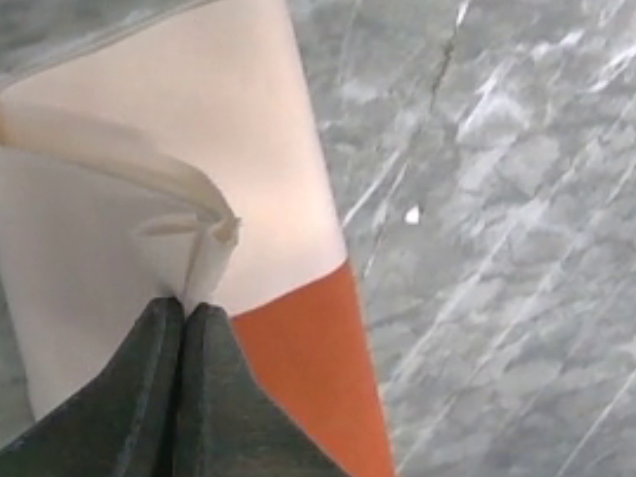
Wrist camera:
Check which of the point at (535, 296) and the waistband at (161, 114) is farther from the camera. The point at (535, 296).
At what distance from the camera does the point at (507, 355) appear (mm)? 302 mm.
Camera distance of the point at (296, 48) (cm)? 20.9 cm.
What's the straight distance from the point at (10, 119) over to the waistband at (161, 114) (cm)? 3.3 cm.
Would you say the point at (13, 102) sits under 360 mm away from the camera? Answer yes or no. Yes.
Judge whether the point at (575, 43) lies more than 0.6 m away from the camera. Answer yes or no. No.
